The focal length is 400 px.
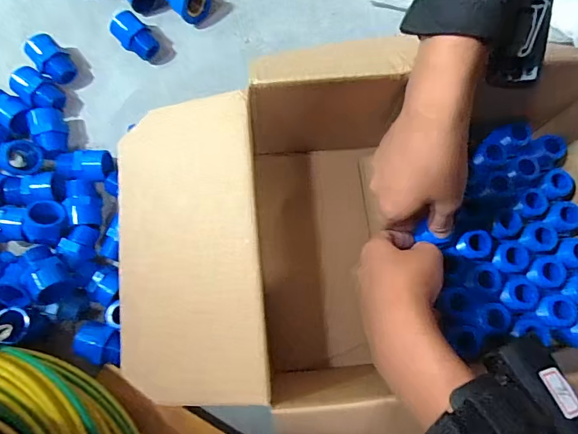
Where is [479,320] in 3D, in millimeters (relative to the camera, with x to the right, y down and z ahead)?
(158, 86, 336)

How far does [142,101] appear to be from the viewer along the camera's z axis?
1.408ft

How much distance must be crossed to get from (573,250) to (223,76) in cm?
37.8

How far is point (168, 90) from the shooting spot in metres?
0.432

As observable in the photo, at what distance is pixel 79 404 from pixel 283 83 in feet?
0.939

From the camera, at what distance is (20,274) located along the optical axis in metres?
0.334

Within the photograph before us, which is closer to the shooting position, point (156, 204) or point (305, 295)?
point (156, 204)

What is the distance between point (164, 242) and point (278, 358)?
0.151 meters

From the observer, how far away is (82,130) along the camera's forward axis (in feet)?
1.371

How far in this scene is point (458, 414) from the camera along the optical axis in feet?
0.608

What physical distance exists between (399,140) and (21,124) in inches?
14.27

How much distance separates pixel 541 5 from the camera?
0.821ft

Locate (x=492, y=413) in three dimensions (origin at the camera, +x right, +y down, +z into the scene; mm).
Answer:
(94, 91, 187)

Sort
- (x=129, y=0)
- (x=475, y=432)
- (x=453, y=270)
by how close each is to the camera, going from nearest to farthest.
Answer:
(x=475, y=432) → (x=453, y=270) → (x=129, y=0)

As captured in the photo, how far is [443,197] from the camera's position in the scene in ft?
0.967

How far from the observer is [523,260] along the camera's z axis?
13.65 inches

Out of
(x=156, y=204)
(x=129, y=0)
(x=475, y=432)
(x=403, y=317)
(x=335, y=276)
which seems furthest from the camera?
(x=129, y=0)

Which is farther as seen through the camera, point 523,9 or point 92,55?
point 92,55

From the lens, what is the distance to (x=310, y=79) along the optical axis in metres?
0.293

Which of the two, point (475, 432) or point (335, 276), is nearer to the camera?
point (475, 432)

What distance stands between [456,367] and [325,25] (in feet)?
1.285

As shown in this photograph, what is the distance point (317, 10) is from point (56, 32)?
0.960ft

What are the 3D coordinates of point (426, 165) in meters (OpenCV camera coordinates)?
(0.093, -0.035, 0.275)
